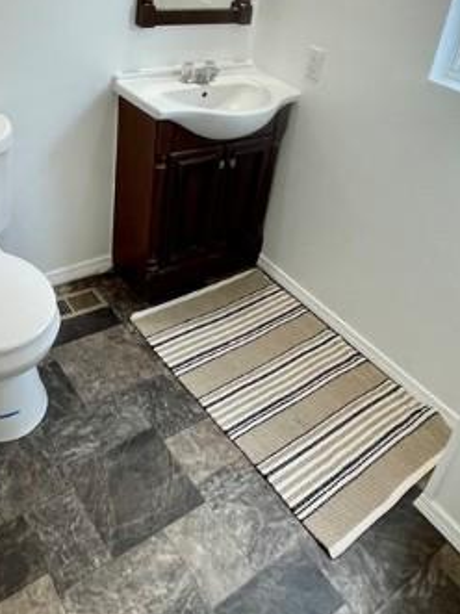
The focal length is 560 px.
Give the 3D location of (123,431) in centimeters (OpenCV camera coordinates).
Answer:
(-34, 37, 191)

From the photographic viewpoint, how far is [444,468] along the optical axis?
5.70ft

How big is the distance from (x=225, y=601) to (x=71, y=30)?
69.5 inches

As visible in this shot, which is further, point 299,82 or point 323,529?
point 299,82

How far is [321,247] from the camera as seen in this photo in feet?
7.66

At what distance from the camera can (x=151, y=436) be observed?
191cm

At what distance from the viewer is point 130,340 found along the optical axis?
2.22 m

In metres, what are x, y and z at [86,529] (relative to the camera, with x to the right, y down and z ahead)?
(-0.39, 0.57, 1.66)

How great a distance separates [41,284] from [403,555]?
4.25 ft

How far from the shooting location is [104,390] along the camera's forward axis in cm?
202

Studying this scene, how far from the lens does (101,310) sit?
7.64 ft

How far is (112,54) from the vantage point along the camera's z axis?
6.31 feet

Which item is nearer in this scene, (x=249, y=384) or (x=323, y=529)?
(x=323, y=529)

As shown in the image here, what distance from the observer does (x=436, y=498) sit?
5.93 feet

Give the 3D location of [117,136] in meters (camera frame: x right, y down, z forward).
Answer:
(-0.45, -0.70, 2.14)

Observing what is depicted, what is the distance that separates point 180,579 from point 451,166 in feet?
4.66

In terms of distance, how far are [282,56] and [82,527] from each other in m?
1.81

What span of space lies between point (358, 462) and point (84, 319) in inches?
44.9

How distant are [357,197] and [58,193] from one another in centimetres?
116

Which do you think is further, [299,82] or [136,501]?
[299,82]

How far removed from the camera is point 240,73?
2.26 m
